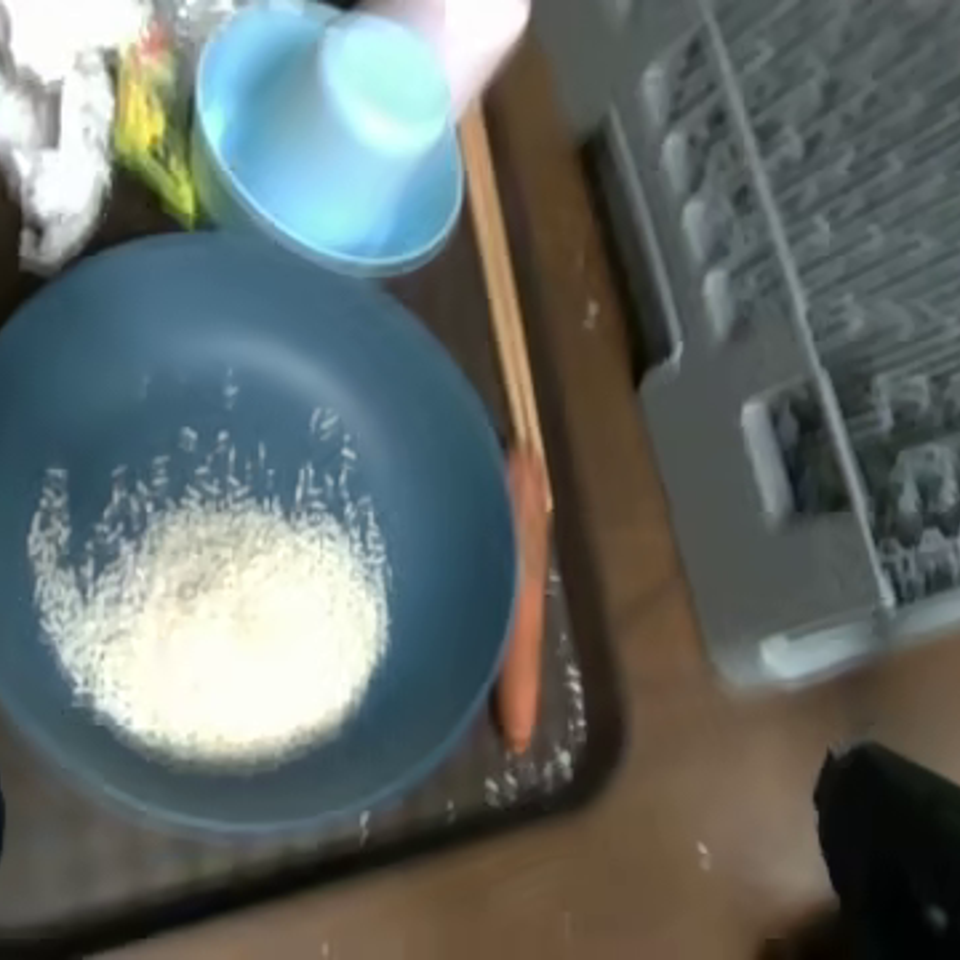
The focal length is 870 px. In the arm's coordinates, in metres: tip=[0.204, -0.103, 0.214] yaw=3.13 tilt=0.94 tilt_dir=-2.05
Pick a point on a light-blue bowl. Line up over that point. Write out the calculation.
Light-blue bowl: at (430, 214)
Where the gripper would land: (37, 786)
Offset right in the picture ~ 0.114 m
Offset up in the picture ~ 0.231 m
Picture right, in the arm's axes = (cos(yaw), sin(yaw)) = (cos(3.13), sin(3.13)) = (-1.000, 0.012)
Picture up, in the arm's axes = (-sin(yaw), cos(yaw)) = (-0.012, -1.000)
Move = offset right * picture right + offset up * picture up = 0.114 * (-1.000, 0.012) + 0.231 * (-0.012, -1.000) = (-0.117, -0.230) m
New position = tip + move = (0.204, -0.103) + (-0.117, -0.230) = (0.087, -0.333) m
Distance to move = sqrt((-0.117)**2 + (-0.230)**2) = 0.258 m
Lined up before the move (within 0.02 m)? 0.258 >= 0.02, so no
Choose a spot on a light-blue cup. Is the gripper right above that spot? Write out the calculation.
Light-blue cup: at (329, 161)
Where the gripper would land: (37, 786)
Offset right in the picture ~ 0.057 m
Offset up in the picture ~ 0.220 m
Picture right, in the arm's axes = (cos(yaw), sin(yaw)) = (cos(3.13), sin(3.13)) = (-1.000, 0.012)
Picture up, in the arm's axes = (-sin(yaw), cos(yaw)) = (-0.012, -1.000)
Move = offset right * picture right + offset up * picture up = 0.057 * (-1.000, 0.012) + 0.220 * (-0.012, -1.000) = (-0.060, -0.219) m
New position = tip + move = (0.204, -0.103) + (-0.060, -0.219) = (0.144, -0.322) m
Distance to move = sqrt((-0.060)**2 + (-0.219)**2) = 0.227 m
Lined up (within 0.02 m)? 0.227 >= 0.02, so no
